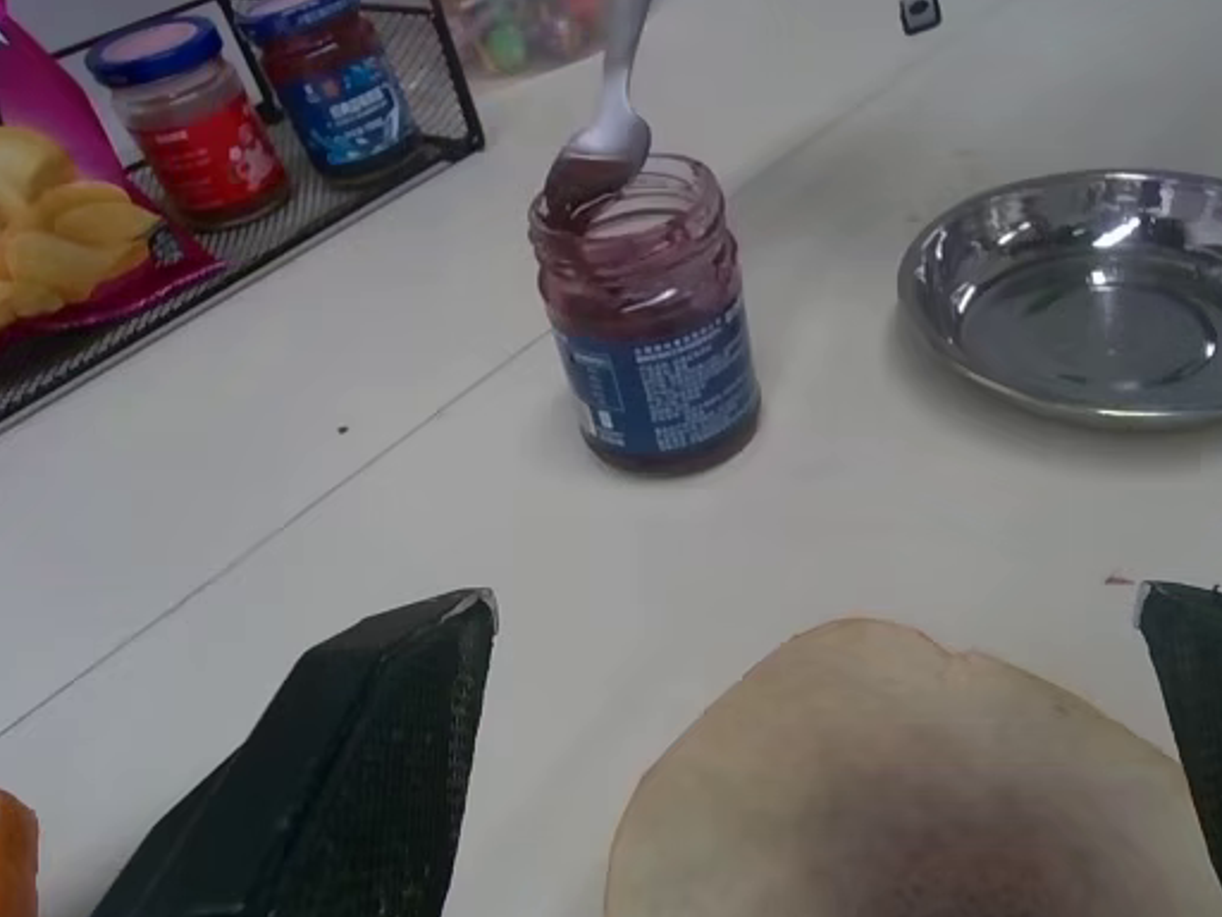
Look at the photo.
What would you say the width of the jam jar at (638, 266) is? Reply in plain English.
Around 5.3 centimetres, I'd say.

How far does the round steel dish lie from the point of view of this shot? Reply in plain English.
About 31.7 centimetres.

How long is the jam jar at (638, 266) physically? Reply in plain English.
close to 8.2 centimetres

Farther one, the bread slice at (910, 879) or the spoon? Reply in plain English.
I'd go with the spoon.

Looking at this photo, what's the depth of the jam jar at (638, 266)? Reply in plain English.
25.1 centimetres or so.

